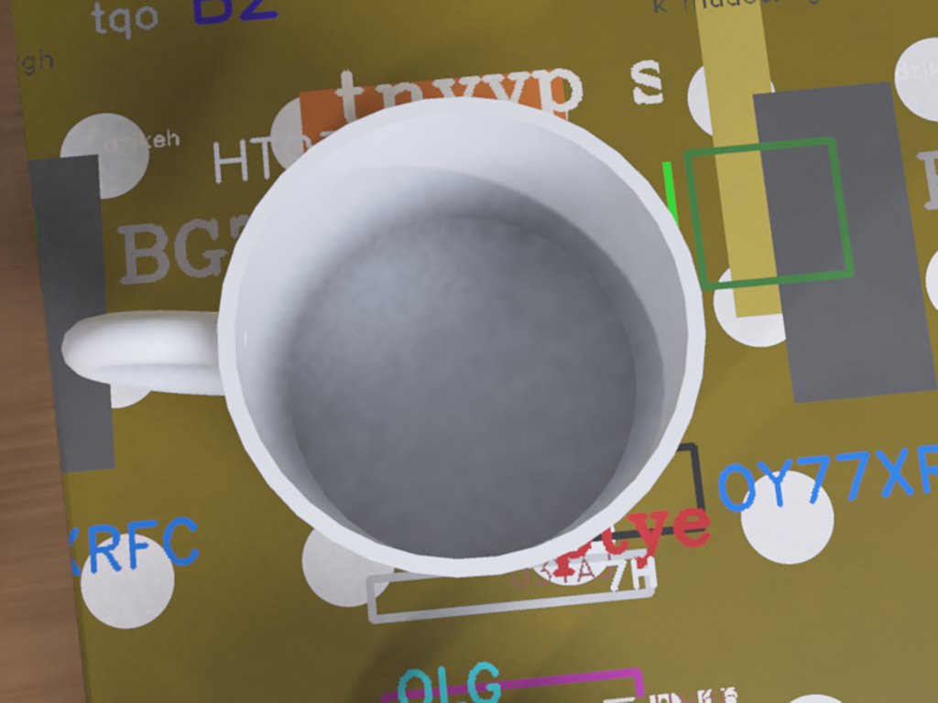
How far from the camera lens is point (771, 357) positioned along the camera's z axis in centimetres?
31.6

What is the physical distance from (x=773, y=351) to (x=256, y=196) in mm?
128

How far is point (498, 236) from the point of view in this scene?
0.317m

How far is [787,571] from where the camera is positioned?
12.14 inches

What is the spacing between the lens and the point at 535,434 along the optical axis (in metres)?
0.309

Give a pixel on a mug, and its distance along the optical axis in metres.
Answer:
(442, 337), 0.313 metres

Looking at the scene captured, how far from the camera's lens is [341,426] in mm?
309

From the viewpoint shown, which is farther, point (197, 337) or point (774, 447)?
point (774, 447)

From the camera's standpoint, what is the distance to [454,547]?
305 millimetres

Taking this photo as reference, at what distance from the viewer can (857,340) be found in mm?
317

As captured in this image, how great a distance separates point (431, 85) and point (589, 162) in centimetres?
9.0

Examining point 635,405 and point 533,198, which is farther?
point 635,405

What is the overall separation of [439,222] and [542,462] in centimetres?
6.1

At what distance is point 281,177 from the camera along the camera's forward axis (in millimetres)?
243

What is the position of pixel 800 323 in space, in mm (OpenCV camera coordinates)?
(78, -7, 318)

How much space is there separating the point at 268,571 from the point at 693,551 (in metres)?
0.098

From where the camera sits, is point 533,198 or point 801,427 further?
point 801,427

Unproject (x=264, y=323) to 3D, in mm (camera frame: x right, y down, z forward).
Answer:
(-41, -6, 269)
